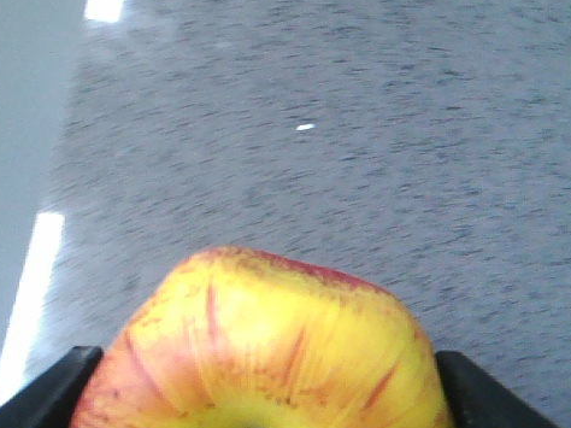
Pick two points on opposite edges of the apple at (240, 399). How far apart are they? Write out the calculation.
True size ≈ 5.6 cm
Edge pixels: (81, 399), (443, 399)
Size in pixels = 443 - 81 = 362 px
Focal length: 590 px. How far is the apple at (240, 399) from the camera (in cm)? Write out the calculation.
Depth = focal length · true size / size in pixels = 590 · 5.6 / 362 = 9.1 cm
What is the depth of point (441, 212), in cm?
30.1
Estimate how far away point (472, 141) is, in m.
0.313
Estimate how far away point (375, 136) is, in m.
0.315
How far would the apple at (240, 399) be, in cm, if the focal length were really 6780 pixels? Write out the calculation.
Depth = focal length · true size / size in pixels = 6780 · 5.6 / 362 = 104.9 cm
